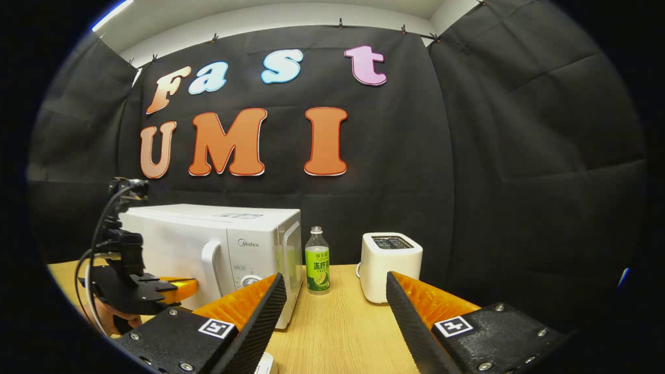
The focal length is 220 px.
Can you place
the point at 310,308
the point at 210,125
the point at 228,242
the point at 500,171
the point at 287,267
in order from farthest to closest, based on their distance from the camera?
the point at 210,125 → the point at 500,171 → the point at 310,308 → the point at 287,267 → the point at 228,242

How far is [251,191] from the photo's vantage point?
75.8cm

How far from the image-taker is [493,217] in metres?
0.571

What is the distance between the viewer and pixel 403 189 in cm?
78.3

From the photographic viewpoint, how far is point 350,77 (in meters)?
0.786

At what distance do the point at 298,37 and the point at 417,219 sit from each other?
3.714 feet

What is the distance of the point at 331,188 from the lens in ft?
2.541

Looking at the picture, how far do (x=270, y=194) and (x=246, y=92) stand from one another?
512 millimetres

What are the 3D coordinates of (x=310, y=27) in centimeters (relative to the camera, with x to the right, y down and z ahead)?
(-12.0, -96.9, 79.4)

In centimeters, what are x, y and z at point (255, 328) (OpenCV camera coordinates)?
(-4.0, 8.3, 7.8)

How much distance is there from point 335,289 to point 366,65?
3.292 feet

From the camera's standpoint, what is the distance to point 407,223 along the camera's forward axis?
775 millimetres

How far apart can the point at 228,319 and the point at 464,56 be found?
3.969ft

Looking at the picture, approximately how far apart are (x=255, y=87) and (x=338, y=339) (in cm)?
99.3

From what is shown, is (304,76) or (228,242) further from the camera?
(304,76)

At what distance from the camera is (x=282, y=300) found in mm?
131

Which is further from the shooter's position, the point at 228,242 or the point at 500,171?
the point at 500,171

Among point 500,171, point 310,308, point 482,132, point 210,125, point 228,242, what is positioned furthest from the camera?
point 210,125

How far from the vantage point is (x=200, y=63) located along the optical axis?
74.6cm

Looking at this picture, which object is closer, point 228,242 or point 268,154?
point 228,242

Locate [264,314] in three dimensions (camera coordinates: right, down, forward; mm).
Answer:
(-40, 85, 96)

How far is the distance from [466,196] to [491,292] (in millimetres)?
447

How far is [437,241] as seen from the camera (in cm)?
75.7
